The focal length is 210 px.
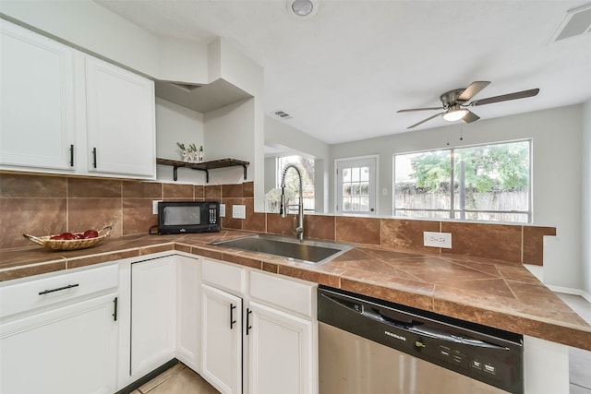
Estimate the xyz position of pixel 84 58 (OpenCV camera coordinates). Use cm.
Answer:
(-130, -85, 130)

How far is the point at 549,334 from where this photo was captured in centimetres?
52

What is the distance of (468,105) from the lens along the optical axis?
2389 millimetres

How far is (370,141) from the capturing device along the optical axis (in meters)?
4.42

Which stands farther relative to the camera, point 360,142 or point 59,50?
point 360,142

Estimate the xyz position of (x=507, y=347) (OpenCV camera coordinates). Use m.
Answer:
(0.56, 0.40, 0.56)

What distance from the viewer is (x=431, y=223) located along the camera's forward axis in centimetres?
115

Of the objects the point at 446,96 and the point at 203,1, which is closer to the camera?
the point at 203,1

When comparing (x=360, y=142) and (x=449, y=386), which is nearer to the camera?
(x=449, y=386)

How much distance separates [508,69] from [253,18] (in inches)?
94.4

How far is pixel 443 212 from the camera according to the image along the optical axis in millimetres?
3801

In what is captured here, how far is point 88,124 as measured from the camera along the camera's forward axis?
1.32 metres

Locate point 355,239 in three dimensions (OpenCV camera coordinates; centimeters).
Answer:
(39, 28, 138)

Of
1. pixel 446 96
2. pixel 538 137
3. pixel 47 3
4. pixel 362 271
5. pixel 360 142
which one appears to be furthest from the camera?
pixel 360 142

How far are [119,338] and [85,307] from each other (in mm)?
271

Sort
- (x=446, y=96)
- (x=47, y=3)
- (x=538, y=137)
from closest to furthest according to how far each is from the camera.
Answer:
1. (x=47, y=3)
2. (x=446, y=96)
3. (x=538, y=137)

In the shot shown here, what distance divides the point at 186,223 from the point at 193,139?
0.92 metres

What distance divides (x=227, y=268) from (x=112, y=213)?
1.18 meters

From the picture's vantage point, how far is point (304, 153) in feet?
13.6

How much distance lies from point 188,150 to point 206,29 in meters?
1.03

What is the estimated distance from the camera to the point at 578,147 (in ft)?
9.13

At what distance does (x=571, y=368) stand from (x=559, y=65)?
256cm

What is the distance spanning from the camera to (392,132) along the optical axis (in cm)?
403
